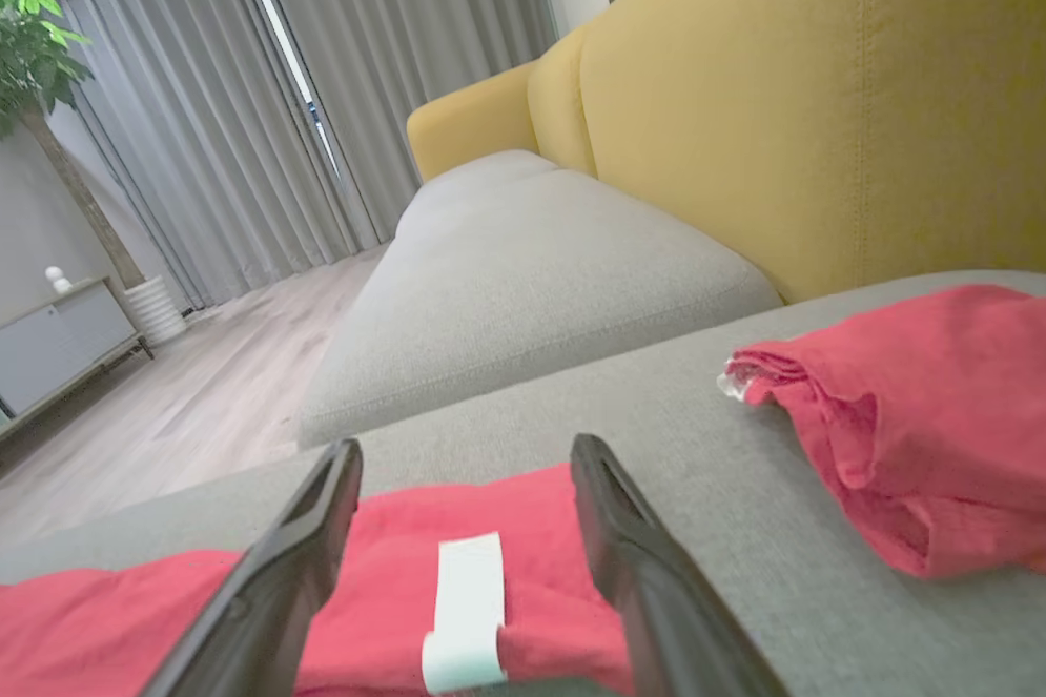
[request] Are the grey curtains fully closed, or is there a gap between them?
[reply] There is a narrow gap
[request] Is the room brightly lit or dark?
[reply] Brightly lit
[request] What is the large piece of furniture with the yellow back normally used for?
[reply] Sitting or lounging on
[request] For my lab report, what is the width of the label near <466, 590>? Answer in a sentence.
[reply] I'd put it at 1.0in.
